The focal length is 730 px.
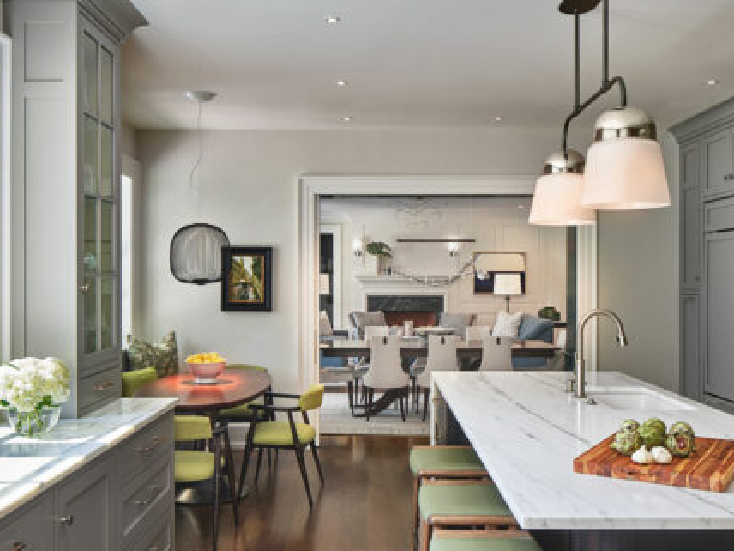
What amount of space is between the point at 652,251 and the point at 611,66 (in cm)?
231

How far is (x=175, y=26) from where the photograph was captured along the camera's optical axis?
11.8 feet

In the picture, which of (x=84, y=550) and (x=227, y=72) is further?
(x=227, y=72)

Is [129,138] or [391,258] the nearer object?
[129,138]

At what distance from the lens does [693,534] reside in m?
2.02

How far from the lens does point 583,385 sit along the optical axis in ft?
10.8

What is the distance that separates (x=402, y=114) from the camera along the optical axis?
556 cm

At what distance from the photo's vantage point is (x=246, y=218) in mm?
6193

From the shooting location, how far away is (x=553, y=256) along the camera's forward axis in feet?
35.7

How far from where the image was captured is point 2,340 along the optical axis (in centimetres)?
284

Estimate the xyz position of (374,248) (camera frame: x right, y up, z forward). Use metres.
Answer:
(0.12, 0.41, 10.79)

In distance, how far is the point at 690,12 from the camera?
3303 mm

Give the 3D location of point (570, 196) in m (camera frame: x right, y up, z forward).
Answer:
(0.84, 0.33, 3.01)

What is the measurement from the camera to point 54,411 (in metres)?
2.55

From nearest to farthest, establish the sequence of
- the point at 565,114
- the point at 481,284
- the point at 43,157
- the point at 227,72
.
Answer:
the point at 43,157, the point at 227,72, the point at 565,114, the point at 481,284

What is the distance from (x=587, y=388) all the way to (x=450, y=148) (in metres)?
3.09

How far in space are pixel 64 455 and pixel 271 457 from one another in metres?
3.21

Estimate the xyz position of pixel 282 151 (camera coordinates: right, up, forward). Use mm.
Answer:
(-711, 1039, 6178)

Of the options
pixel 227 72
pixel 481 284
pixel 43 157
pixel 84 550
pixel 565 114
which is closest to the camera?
pixel 84 550

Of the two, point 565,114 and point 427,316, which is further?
point 427,316

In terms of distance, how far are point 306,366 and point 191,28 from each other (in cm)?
323

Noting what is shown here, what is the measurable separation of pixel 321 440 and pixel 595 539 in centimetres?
441

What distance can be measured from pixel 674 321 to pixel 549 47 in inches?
111
